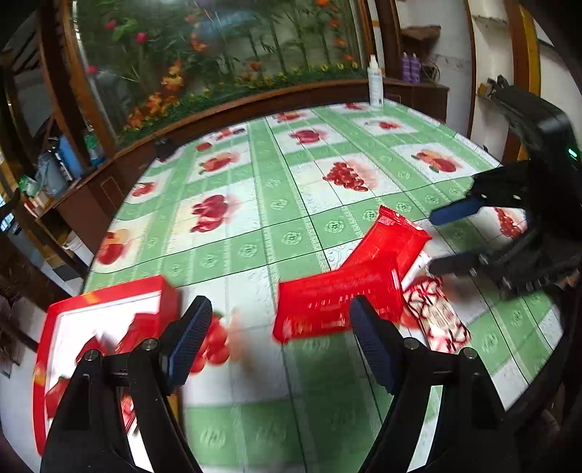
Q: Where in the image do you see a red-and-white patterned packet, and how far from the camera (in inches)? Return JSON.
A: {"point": [437, 313], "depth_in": 6.1}
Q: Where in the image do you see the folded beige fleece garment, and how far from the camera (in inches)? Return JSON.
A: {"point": null, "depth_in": null}
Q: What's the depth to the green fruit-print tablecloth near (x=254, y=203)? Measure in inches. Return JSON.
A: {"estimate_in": 12.6}
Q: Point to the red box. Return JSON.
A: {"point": [108, 302]}
